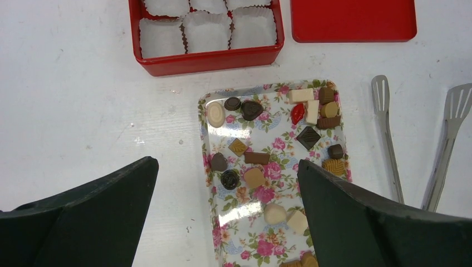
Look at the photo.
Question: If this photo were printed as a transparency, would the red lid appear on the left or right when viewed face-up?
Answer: right

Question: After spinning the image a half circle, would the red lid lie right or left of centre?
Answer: left

